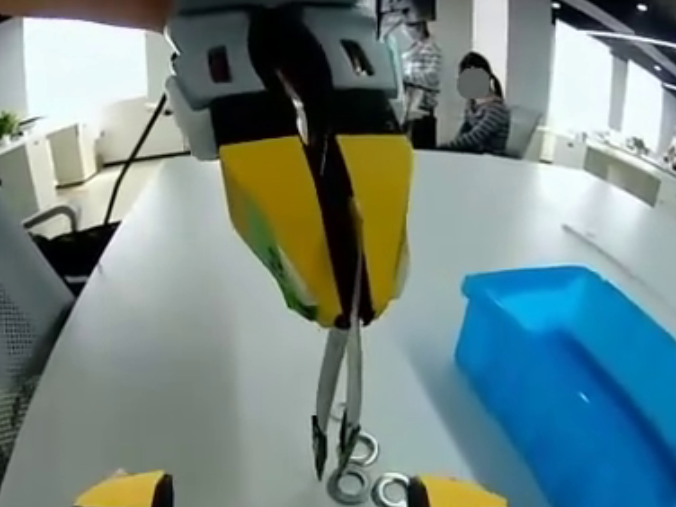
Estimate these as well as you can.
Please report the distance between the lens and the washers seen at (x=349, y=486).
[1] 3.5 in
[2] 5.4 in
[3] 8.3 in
2

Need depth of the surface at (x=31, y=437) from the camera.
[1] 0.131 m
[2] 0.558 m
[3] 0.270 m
1

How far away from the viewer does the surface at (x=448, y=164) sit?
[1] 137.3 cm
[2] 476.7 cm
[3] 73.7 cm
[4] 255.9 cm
3

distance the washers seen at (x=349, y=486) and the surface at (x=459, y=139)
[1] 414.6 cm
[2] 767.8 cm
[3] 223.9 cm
3

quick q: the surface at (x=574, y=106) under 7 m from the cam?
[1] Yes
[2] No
1

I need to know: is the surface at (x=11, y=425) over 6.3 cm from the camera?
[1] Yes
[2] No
1

